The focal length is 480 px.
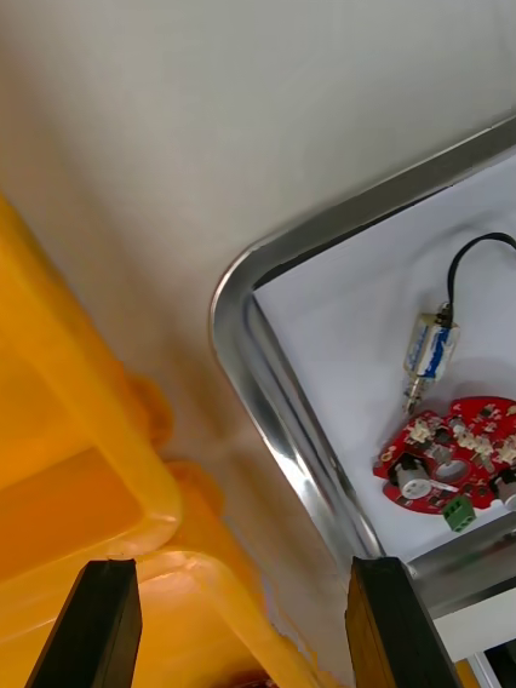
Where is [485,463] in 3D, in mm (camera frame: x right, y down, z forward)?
(125, 66, 263)

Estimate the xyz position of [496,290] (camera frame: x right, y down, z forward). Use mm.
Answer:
(117, -26, 235)

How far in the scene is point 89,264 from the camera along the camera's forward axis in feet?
0.680

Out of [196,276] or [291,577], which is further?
[291,577]

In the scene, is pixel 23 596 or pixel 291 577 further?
pixel 291 577

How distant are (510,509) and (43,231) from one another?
278mm

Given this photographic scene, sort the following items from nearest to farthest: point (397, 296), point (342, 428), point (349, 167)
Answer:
point (349, 167)
point (397, 296)
point (342, 428)

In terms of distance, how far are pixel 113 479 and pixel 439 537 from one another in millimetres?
209

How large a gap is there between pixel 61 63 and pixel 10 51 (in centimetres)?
1.8

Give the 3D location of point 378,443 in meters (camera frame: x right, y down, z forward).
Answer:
(0.066, 0.055, 0.263)

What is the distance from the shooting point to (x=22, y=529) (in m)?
0.211

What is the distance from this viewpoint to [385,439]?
26.2 cm

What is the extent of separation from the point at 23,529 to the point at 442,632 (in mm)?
310

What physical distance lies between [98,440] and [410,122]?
0.582 ft

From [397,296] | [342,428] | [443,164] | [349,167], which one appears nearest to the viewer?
[443,164]

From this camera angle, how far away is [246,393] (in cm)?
21.1

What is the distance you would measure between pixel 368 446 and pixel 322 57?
18.9 centimetres

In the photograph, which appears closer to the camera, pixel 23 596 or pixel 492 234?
pixel 23 596

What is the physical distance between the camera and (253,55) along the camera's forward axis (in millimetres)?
183

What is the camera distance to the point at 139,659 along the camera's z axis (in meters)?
0.313

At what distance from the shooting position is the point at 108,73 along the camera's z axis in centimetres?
18.0

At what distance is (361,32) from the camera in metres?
0.185

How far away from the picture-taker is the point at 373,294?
227 millimetres
